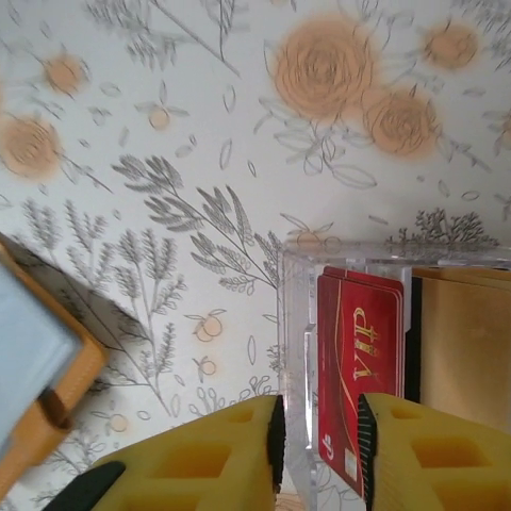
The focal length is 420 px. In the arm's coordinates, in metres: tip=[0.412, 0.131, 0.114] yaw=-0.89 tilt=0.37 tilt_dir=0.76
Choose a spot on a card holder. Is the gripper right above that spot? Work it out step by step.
Card holder: at (45, 425)
Going straight down, the gripper lands at: (325, 331)
Offset right in the image: about -0.123 m
Offset up in the image: about -0.042 m
Image right, in the arm's axes = (cos(yaw), sin(yaw)) = (cos(-0.89), sin(-0.89)) = (0.629, -0.777)
Image up, in the arm's axes = (-sin(yaw), cos(yaw)) = (0.777, 0.629)
Move = offset right * image right + offset up * image up = -0.123 * (0.629, -0.777) + (-0.042) * (0.777, 0.629) = (-0.110, 0.069) m
Target = tip + move = (0.412, 0.131) + (-0.110, 0.069) = (0.302, 0.200) m
Distance to move = sqrt((-0.110)^2 + 0.069^2) = 0.130 m
Lined up (within 0.02 m)? 0.130 >= 0.02, so no
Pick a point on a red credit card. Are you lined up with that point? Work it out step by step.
Red credit card: at (358, 313)
Going straight down, the gripper lands at: (325, 331)
Offset right in the image: about 0.012 m
Offset up in the image: about 0.010 m
Image right, in the arm's axes = (cos(yaw), sin(yaw)) = (cos(-0.89), sin(-0.89)) = (0.629, -0.777)
Image up, in the arm's axes = (-sin(yaw), cos(yaw)) = (0.777, 0.629)
Move = offset right * image right + offset up * image up = 0.012 * (0.629, -0.777) + 0.010 * (0.777, 0.629) = (0.015, -0.003) m
Target = tip + move = (0.412, 0.131) + (0.015, -0.003) = (0.427, 0.128) m
Distance to move = sqrt(0.015^2 + (-0.003)^2) = 0.015 m
Lined up (within 0.02 m)? 0.015 < 0.02, so yes
